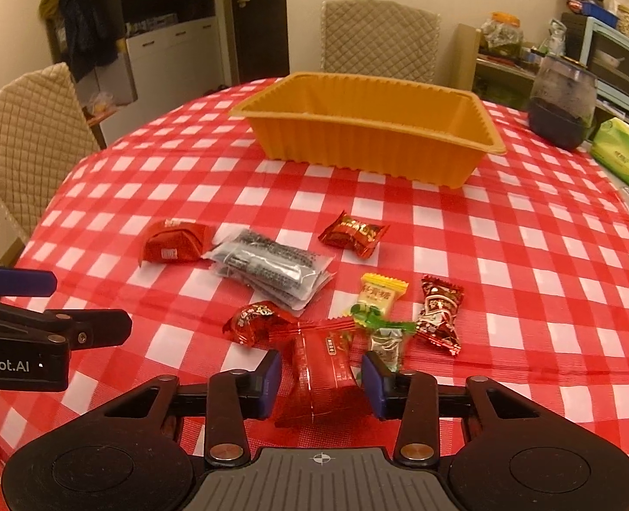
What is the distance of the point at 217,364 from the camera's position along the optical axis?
183 millimetres

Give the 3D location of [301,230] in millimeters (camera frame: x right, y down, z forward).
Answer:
(-10, -21, 271)

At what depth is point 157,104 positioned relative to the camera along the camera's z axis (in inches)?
82.62

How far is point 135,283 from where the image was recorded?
0.762 feet

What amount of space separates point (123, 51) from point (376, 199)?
7.572 feet

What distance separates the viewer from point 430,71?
1.01m

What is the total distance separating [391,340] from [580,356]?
15.3 centimetres

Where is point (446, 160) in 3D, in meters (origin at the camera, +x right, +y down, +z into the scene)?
(0.124, -0.091, 0.282)

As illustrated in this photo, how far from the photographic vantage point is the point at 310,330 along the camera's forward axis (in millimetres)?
163

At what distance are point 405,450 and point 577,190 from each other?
45.1cm

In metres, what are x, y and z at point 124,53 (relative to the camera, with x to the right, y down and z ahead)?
(-1.285, -1.396, 1.605)

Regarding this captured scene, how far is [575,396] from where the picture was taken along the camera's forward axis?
0.491 feet

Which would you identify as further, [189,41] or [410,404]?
[189,41]

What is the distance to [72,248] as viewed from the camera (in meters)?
0.27

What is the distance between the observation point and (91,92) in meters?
1.72

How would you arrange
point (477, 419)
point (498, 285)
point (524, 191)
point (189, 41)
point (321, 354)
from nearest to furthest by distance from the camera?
point (477, 419), point (321, 354), point (498, 285), point (524, 191), point (189, 41)

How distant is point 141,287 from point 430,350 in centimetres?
21.6

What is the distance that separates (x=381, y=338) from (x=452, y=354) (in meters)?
0.05

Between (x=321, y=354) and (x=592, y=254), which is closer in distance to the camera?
(x=321, y=354)

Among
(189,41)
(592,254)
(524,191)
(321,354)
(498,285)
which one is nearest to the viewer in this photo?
(321,354)

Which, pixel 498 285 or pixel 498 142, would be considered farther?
pixel 498 142

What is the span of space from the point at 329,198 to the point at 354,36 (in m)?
1.03

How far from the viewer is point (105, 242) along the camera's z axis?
273mm
